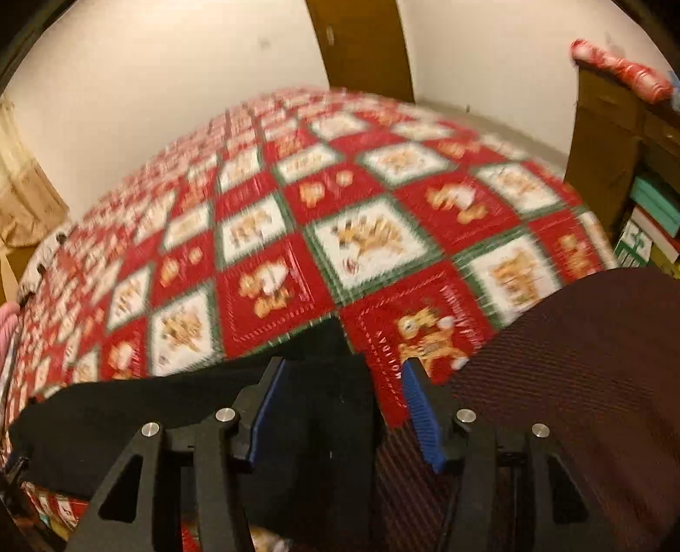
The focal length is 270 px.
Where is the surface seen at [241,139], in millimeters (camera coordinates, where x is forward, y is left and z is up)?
(568, 243, 341)

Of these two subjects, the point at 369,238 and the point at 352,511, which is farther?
the point at 369,238

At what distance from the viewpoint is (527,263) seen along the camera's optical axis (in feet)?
0.595

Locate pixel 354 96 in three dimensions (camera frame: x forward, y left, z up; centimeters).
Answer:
(62.5, -3.8, 50.6)

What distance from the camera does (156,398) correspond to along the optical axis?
0.164m

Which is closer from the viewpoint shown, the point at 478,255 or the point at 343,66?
the point at 478,255

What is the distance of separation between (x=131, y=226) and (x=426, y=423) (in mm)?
621

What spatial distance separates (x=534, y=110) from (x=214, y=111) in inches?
93.90

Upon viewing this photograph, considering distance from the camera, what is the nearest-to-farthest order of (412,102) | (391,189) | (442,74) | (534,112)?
(391,189) < (534,112) < (442,74) < (412,102)

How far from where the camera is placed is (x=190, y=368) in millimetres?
188

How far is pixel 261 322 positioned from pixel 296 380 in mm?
63

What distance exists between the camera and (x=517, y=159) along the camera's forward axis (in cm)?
27.7

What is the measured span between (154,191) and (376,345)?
26.31 inches

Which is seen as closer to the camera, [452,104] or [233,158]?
[233,158]

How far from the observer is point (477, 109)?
1653mm

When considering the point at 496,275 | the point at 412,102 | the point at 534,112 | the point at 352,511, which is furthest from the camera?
the point at 412,102

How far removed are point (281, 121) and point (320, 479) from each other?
688 mm

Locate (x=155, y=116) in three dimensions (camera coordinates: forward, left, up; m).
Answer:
(1.483, 1.486, 1.330)

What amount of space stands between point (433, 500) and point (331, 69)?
2612 millimetres

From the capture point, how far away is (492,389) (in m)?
0.122

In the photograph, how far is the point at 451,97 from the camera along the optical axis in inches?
72.05

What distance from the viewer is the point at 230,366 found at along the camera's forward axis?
0.178 meters

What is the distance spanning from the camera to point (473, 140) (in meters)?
0.324
